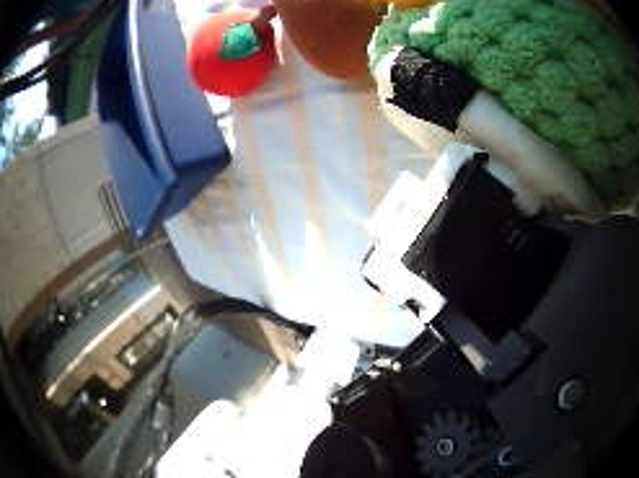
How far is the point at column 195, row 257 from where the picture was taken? About 402 millimeters.
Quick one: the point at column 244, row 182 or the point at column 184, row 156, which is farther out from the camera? The point at column 244, row 182, it's more distant.
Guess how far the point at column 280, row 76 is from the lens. 142 millimeters.
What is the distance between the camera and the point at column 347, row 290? Its depth is about 239 millimeters.
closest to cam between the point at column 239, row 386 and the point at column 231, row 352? The point at column 239, row 386 is closer to the camera.
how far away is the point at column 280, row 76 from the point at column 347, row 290 It comes to 244 millimeters.
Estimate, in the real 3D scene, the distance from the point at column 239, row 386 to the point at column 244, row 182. Roughly 3809 millimeters in a straight line.
